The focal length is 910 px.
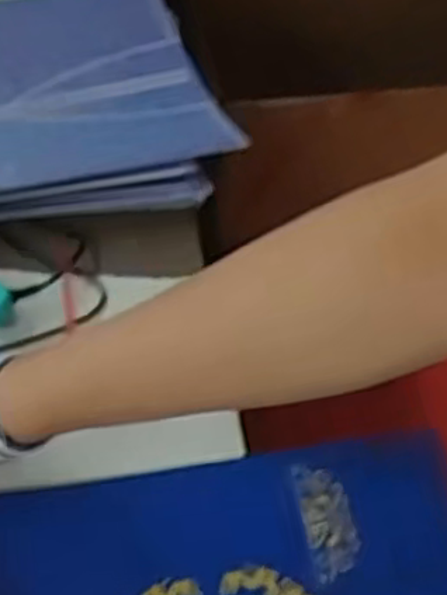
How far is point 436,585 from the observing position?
528mm

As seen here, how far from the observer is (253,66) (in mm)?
1745

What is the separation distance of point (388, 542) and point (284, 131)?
0.49 meters

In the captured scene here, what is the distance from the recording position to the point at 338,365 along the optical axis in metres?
0.37

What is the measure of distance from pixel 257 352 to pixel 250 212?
0.63 m

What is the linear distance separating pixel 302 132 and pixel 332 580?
52.1 centimetres

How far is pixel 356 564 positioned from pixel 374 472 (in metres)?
0.06

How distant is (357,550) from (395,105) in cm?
53.8

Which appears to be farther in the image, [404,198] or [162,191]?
[162,191]

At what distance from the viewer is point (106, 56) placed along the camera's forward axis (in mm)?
774

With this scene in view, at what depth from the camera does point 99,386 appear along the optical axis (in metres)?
0.40

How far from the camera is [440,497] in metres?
0.55

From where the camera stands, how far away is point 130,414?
0.42 metres

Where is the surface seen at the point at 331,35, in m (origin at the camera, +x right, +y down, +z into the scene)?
(0.192, -0.470, 1.631)

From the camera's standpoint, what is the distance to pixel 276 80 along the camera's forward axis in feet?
5.77

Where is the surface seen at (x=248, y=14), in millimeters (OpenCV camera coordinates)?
(43, -496, 1594)

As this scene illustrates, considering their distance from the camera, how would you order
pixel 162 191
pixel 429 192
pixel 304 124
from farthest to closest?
pixel 304 124
pixel 162 191
pixel 429 192

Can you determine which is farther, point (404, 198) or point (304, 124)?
point (304, 124)

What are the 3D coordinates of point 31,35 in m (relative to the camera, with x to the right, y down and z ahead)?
(-0.162, -0.221, 0.765)

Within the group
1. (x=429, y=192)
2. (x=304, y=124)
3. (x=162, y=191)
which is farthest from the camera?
(x=304, y=124)

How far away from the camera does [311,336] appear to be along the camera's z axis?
0.36 m

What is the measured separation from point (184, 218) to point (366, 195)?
34.7cm
